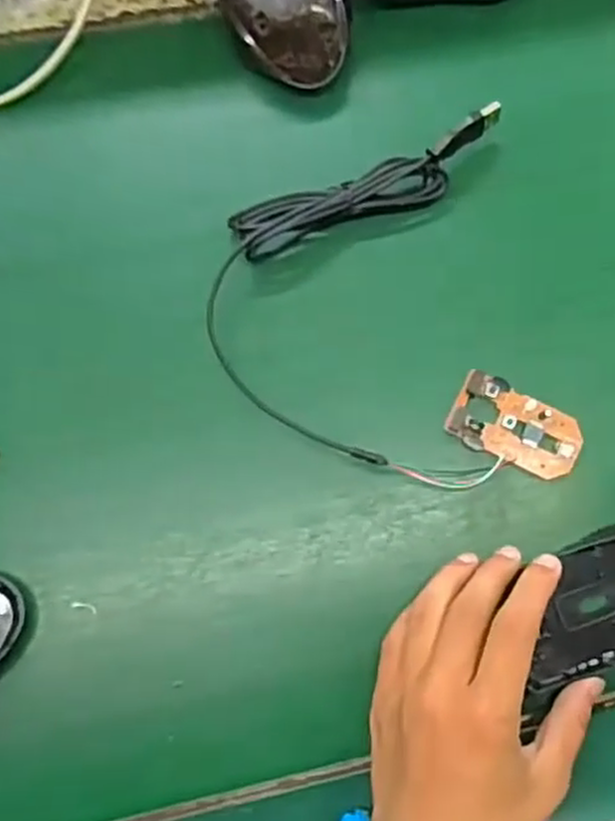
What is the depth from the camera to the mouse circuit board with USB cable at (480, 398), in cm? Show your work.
Edge pixels: (473, 113), (563, 479)
True size across the line of sight ≈ 18.9 cm
Apparent size = √((563 - 473)² + (479 - 113)²) = 377 px
Focal length ≈ 760 px
Depth = focal length · true size / apparent size = 760 · 18.9 / 377 = 38.1 cm
